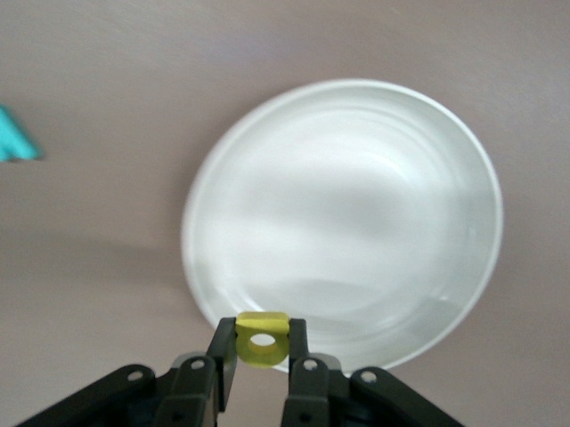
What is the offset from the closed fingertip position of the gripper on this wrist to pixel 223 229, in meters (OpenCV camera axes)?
(-0.030, -0.050, 0.057)

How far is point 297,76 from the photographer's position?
20.7cm

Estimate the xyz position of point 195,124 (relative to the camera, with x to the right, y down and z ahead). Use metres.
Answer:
(-0.056, -0.056, 0.210)

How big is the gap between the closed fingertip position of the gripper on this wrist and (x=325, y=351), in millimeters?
107

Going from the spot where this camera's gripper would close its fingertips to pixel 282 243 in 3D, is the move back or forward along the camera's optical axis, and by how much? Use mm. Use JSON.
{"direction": "forward", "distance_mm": 69}

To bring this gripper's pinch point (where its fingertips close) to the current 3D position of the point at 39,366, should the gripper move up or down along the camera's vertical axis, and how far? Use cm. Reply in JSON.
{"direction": "down", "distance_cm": 5.3}

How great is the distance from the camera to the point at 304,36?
200mm

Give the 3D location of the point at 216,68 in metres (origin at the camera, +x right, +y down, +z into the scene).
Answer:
(-0.041, -0.087, 0.202)

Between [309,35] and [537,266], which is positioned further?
[537,266]

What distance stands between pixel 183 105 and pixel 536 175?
240 mm

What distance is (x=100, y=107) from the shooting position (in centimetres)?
20.4

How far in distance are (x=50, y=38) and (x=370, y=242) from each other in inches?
9.00

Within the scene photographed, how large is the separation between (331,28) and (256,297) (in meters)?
0.179

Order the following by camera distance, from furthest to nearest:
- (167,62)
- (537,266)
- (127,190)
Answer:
1. (537,266)
2. (127,190)
3. (167,62)

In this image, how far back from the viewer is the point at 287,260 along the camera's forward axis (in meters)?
0.237

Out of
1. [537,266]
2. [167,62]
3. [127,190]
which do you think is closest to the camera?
[167,62]

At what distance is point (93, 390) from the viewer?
0.104 meters

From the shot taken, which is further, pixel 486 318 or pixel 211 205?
pixel 486 318

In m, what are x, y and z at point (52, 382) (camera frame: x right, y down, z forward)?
(-0.178, 0.128, 0.259)

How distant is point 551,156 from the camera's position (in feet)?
0.766

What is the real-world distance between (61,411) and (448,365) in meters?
0.278

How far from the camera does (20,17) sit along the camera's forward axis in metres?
0.187

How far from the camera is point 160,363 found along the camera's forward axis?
10.27 inches

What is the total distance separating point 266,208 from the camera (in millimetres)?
224

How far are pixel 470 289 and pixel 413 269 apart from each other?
0.039 m

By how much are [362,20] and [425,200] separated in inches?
4.69

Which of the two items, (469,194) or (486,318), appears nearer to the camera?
(469,194)
